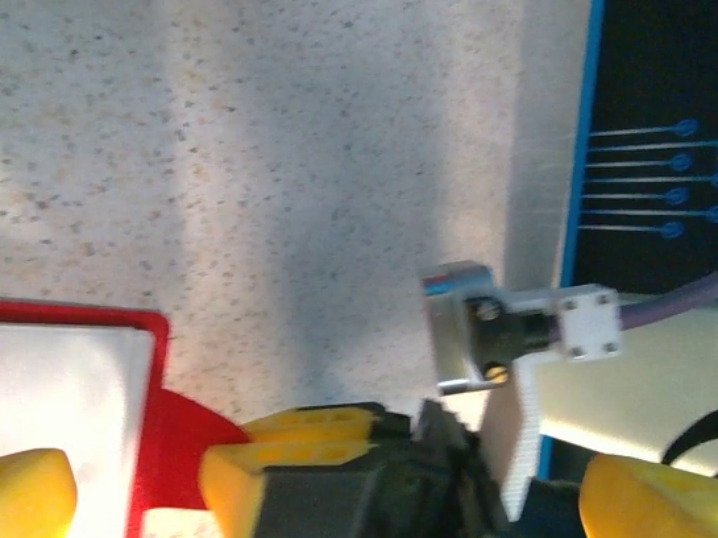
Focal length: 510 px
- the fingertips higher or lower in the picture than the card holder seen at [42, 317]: lower
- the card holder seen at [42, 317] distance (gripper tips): 4.7 in
